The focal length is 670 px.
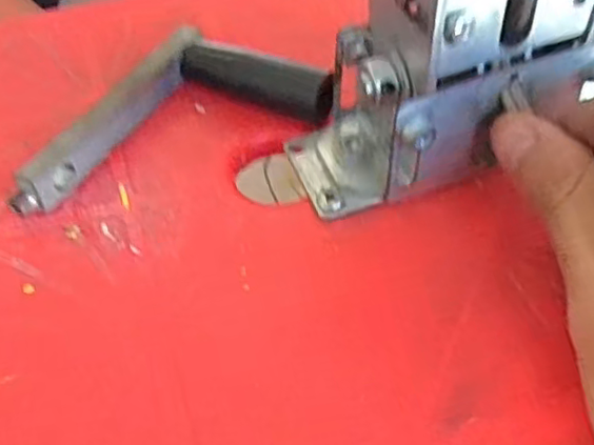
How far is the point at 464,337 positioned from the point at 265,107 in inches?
4.66

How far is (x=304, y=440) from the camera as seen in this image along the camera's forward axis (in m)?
0.178

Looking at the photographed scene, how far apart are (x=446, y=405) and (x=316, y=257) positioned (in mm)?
60

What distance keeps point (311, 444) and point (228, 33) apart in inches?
7.28

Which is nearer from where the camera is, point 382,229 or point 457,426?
point 457,426

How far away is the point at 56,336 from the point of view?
0.195 meters

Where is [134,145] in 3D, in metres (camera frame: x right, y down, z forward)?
(-0.062, -0.029, 0.249)

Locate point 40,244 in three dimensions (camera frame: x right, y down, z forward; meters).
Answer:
(-0.085, 0.007, 0.217)

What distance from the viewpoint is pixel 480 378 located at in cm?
18.7

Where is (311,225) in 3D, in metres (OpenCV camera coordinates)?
(0.004, 0.001, 0.225)

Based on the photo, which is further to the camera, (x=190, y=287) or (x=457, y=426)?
(x=190, y=287)

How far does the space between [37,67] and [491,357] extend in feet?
0.684

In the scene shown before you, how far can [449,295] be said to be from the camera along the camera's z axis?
0.663ft

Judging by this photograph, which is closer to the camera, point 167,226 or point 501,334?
point 501,334

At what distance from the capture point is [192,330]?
0.651 feet

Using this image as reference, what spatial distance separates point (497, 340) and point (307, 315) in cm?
5.3

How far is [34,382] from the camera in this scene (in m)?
0.184

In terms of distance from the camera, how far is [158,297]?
20.6 cm

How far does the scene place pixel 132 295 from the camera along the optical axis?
206mm

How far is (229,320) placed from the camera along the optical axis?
0.201 m

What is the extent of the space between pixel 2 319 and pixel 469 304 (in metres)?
0.138
